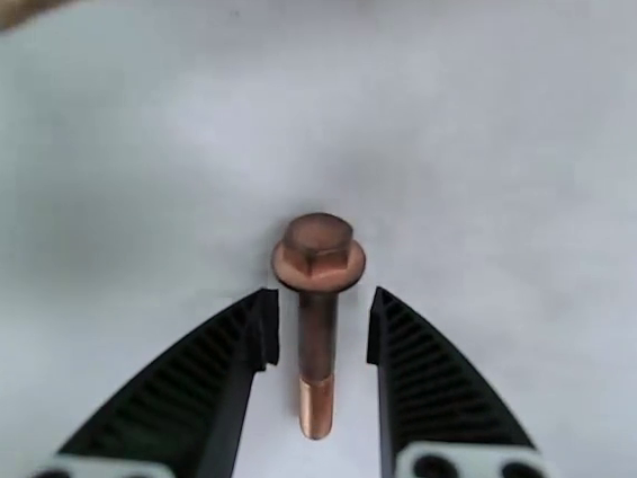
- Am I right that point (x=626, y=73) is closer to the camera than point (x=7, y=343), or not?
1. Yes
2. No
- 1. Yes
- Am I right that point (x=191, y=272) is closer to the camera than point (x=388, y=86), or not?
1. Yes
2. No
- 2. No
- Am I right that point (x=303, y=222) is closer to the camera than point (x=312, y=392), or not?
1. Yes
2. No
- 1. Yes
- What depth would a depth sensor at the camera report for the copper bolt at pixel (x=319, y=301)?
1. 50.4 cm
2. 12.2 cm
3. 19.5 cm
4. 31.4 cm
- 2. 12.2 cm
- In this image, is point (x=593, y=249) over 6 cm away from the camera?
1. Yes
2. No
- 1. Yes
